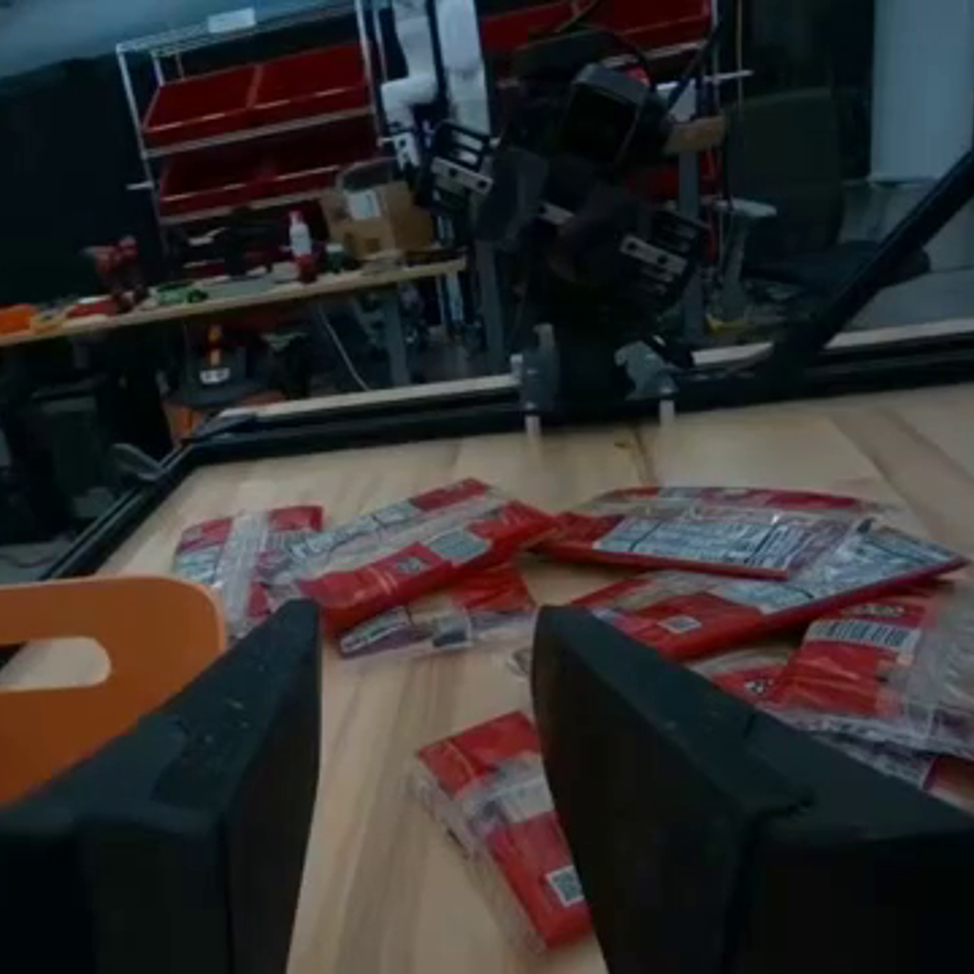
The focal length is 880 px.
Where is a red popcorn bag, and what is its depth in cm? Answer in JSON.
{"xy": [458, 528], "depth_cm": 52.3}
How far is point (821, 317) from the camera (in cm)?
68.2
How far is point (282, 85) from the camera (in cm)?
498.4
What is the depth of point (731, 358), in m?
0.77
